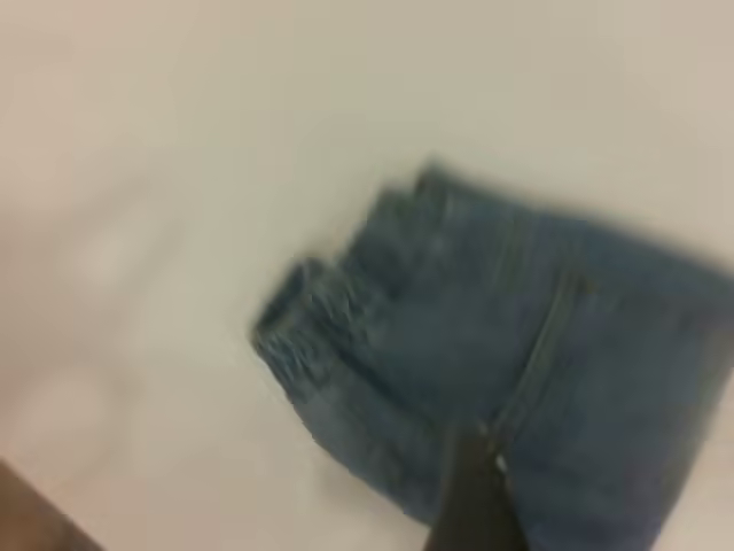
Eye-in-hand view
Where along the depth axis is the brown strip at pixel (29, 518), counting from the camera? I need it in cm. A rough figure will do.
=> approx. 45 cm
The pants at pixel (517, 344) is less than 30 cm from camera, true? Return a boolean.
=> false
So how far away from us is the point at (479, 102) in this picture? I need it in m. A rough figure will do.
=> approx. 0.47 m
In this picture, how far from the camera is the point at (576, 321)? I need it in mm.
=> approx. 451 mm
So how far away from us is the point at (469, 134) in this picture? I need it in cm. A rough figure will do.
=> approx. 47 cm
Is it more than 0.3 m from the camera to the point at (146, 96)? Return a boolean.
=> true
